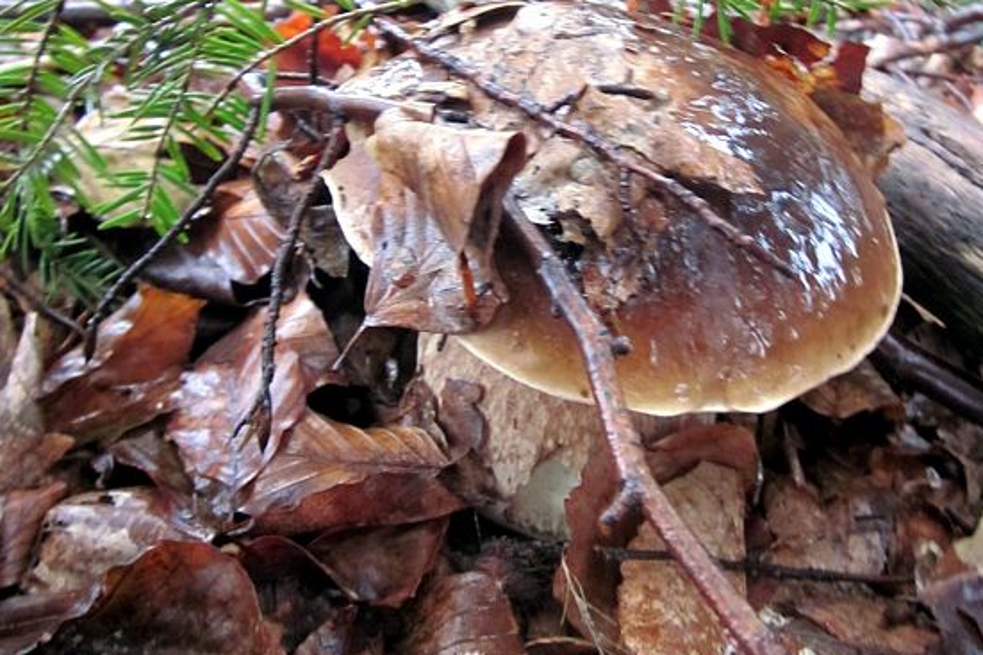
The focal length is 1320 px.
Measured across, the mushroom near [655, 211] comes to 14 cm.
